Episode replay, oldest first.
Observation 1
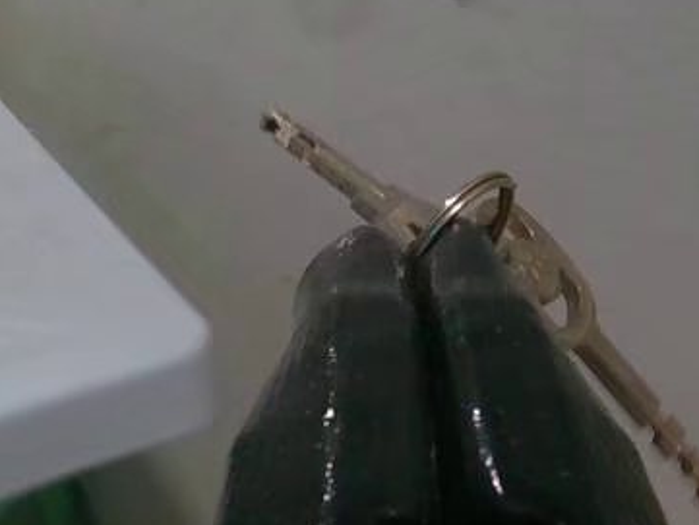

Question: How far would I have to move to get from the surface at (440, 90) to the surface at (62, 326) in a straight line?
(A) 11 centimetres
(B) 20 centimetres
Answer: (B) 20 centimetres

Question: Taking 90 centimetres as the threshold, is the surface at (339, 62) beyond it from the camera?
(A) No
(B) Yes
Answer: (A) No

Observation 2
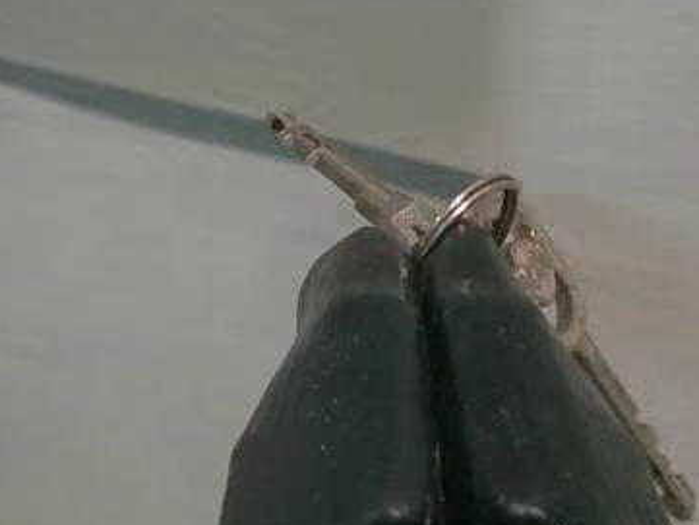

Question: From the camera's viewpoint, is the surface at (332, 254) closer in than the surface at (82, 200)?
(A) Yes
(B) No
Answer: (A) Yes

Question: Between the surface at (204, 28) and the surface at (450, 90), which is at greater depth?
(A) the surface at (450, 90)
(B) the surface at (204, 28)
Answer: (B) the surface at (204, 28)

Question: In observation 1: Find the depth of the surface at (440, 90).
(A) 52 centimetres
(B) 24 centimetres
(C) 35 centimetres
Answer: (C) 35 centimetres

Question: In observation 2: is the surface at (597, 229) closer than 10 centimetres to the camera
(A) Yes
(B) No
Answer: (B) No

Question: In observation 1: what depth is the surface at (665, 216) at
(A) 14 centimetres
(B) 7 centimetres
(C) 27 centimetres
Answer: (C) 27 centimetres

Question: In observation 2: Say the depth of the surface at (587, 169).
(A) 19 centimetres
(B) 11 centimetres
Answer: (A) 19 centimetres

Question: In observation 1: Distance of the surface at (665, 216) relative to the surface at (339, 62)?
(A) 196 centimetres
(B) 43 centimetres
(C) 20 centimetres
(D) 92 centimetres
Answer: (C) 20 centimetres

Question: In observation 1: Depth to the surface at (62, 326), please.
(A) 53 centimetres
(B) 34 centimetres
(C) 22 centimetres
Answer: (B) 34 centimetres

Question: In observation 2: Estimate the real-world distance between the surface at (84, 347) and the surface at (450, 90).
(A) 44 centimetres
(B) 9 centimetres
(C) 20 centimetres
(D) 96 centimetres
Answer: (C) 20 centimetres

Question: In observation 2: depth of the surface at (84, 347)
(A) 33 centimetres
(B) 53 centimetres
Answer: (A) 33 centimetres

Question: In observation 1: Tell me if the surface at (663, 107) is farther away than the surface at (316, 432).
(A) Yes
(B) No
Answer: (A) Yes

